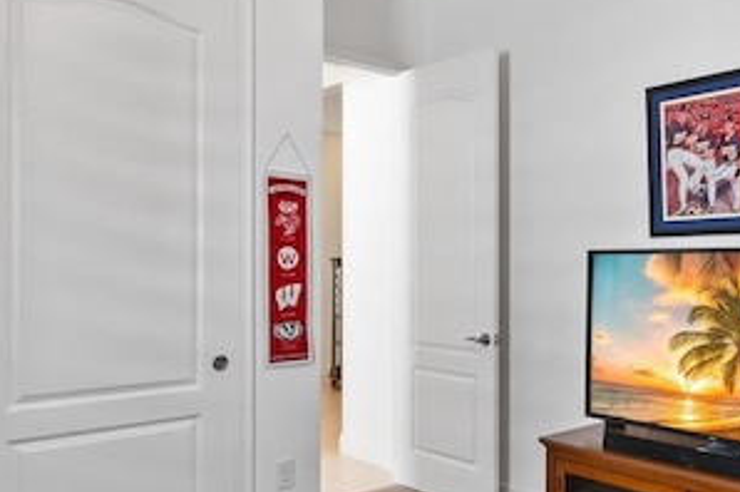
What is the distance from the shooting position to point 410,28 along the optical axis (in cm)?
424

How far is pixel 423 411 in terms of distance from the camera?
392 cm

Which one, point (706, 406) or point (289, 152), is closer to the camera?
point (706, 406)

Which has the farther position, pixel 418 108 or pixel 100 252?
pixel 418 108

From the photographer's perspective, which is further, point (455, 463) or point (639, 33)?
point (455, 463)

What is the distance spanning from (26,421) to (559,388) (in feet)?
6.94

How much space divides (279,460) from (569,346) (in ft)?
4.53

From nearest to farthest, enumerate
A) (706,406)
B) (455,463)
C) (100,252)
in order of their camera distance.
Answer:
(706,406) < (100,252) < (455,463)

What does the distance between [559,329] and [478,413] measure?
23.5 inches

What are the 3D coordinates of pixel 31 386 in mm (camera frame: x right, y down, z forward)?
(-1043, 462, 2627)

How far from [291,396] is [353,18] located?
2.05 m

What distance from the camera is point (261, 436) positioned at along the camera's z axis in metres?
2.98

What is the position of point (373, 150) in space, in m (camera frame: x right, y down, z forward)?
(0.06, -0.57, 4.60)

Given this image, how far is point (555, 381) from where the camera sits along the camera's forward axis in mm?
3400

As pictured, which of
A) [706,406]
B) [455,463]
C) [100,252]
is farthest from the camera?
[455,463]

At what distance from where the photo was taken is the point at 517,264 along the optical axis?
12.0ft

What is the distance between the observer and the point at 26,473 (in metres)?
2.60

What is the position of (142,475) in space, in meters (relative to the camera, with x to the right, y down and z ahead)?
(-0.77, 0.82, 2.79)

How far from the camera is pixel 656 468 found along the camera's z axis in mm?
2295

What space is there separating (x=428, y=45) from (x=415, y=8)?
0.21m

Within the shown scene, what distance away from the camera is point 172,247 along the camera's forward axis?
9.46 ft

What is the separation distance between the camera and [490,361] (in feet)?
11.5

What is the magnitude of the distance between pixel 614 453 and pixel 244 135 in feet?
6.06
